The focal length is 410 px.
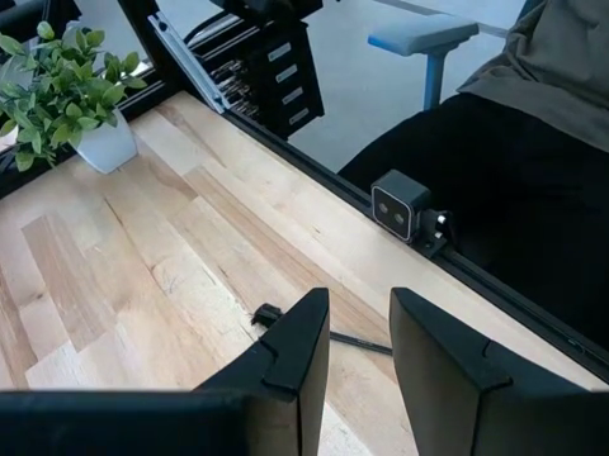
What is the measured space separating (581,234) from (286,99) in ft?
1.650

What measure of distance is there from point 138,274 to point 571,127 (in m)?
0.591

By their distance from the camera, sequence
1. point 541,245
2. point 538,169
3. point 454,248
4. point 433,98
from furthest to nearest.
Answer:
point 433,98 > point 538,169 > point 541,245 > point 454,248

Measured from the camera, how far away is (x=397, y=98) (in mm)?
1745

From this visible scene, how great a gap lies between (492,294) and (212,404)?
31.7 cm

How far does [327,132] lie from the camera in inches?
66.60

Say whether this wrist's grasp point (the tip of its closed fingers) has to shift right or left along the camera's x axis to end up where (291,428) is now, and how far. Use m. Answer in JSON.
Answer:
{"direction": "left", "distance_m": 0.017}

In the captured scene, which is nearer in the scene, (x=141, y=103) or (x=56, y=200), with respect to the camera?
(x=56, y=200)

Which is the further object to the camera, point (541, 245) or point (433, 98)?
point (433, 98)

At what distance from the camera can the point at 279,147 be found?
0.480 meters

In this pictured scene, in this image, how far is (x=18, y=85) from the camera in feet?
1.383

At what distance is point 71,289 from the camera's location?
414 mm

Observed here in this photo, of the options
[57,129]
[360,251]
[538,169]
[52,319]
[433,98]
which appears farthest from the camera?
[433,98]

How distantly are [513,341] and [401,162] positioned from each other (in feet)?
1.251

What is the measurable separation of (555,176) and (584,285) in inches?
6.44

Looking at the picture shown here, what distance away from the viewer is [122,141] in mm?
505

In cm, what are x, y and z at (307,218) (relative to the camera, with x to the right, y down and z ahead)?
(0.4, -0.9, 40.3)

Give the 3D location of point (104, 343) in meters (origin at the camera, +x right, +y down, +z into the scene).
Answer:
(-0.175, 0.102, 0.365)

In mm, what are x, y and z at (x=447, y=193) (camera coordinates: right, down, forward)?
(209, -51, 593)

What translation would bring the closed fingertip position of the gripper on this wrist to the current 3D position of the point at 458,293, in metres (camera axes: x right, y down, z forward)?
(0.107, 0.031, 0.210)

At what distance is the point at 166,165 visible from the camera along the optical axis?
20.01 inches

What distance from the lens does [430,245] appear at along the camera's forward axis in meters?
0.340

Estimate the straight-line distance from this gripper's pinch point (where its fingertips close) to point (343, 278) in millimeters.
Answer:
244

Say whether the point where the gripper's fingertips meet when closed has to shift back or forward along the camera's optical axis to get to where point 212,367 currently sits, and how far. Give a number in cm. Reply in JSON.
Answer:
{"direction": "forward", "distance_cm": 21.9}

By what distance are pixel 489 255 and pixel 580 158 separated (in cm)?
18.7

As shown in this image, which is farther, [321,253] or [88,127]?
[88,127]

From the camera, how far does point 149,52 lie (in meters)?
0.564
